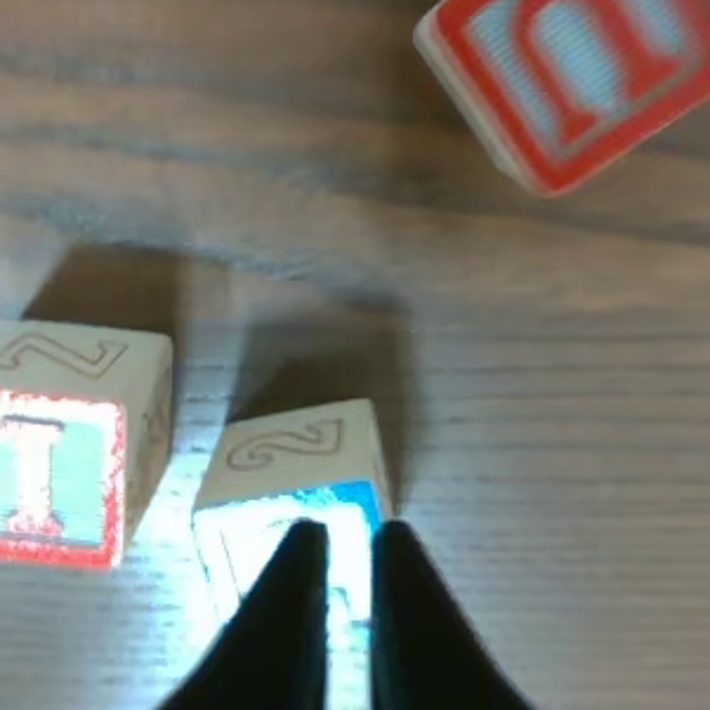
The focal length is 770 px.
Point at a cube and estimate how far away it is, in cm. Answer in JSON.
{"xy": [50, 399], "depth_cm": 11.4}
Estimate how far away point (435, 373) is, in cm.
14.4
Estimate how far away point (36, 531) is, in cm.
12.1
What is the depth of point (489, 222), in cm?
13.5
